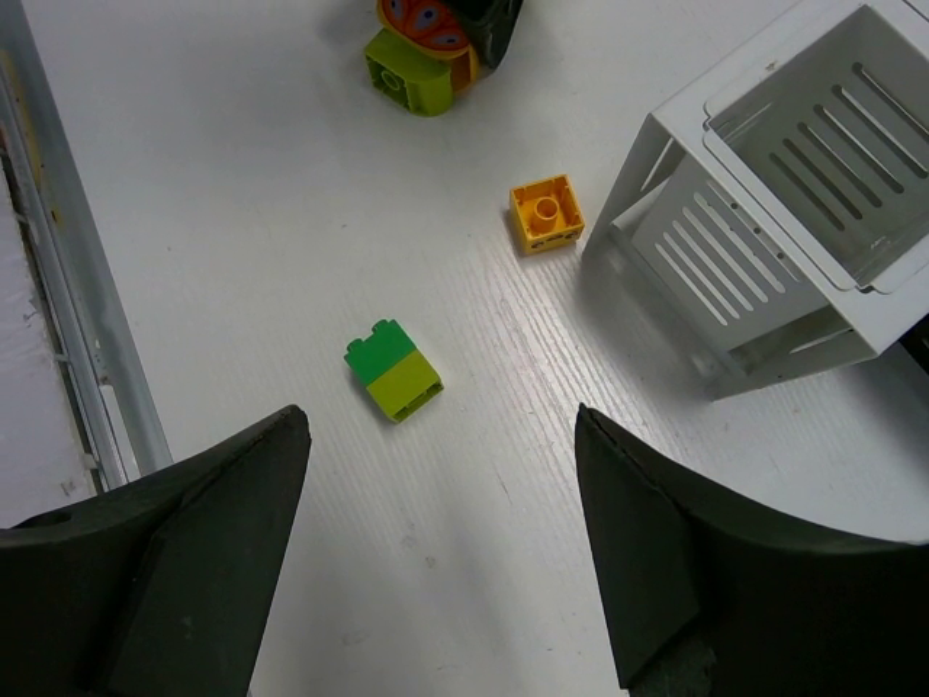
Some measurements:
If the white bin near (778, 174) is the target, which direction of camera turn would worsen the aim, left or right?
left
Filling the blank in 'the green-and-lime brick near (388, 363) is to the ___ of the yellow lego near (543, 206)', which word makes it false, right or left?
right
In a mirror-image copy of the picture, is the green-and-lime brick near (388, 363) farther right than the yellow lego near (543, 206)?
yes
